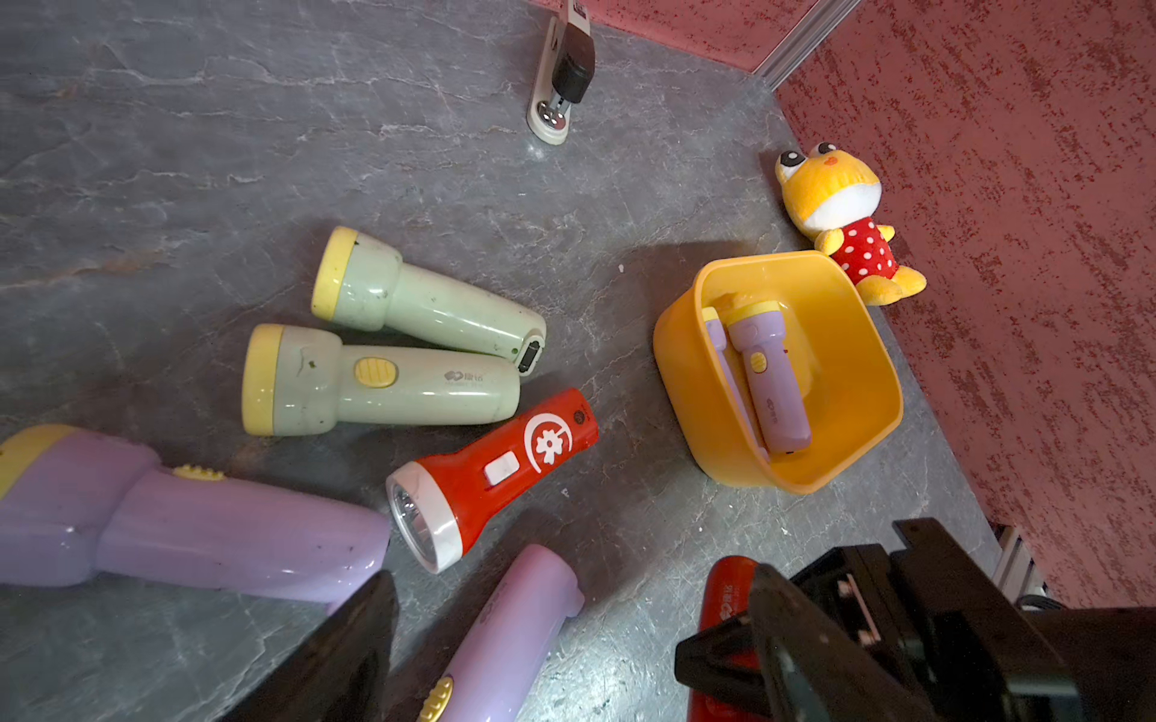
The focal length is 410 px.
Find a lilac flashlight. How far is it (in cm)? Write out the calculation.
Location: (500, 639)
Edge pixels: (471, 628), (539, 670)
Size in the image = √((539 − 471)² + (670 − 628)²) = 80 px
Real size ≈ 3.6 cm
Distance from the camera = focal length × real size ÷ size in the image = 410 × 3.6 ÷ 80 = 18.4 cm
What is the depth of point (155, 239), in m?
0.19
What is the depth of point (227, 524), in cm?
14.6
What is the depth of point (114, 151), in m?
0.20
